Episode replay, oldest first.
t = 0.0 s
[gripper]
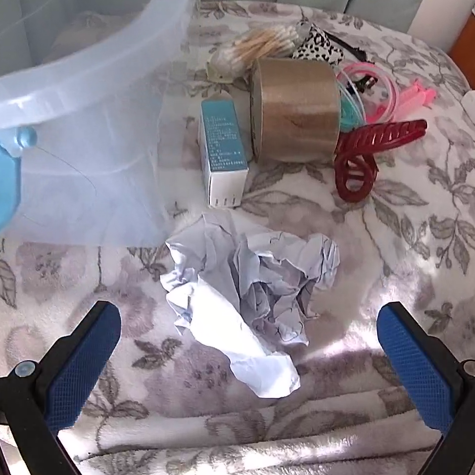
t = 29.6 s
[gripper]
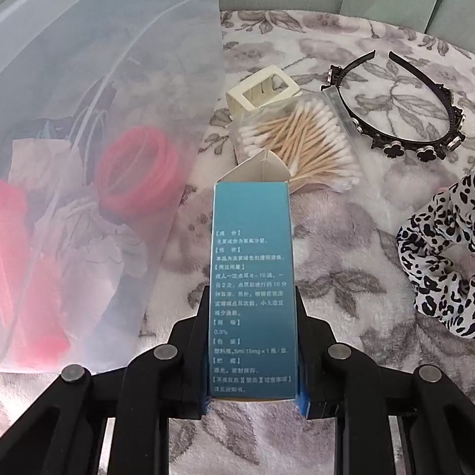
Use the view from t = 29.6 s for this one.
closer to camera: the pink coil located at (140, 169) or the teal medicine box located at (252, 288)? The teal medicine box.
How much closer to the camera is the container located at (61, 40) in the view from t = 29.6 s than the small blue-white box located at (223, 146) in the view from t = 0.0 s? 144 mm.
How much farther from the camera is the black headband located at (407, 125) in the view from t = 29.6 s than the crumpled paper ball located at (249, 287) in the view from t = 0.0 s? 79 mm.
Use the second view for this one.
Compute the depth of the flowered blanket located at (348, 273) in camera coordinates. About 170 mm.
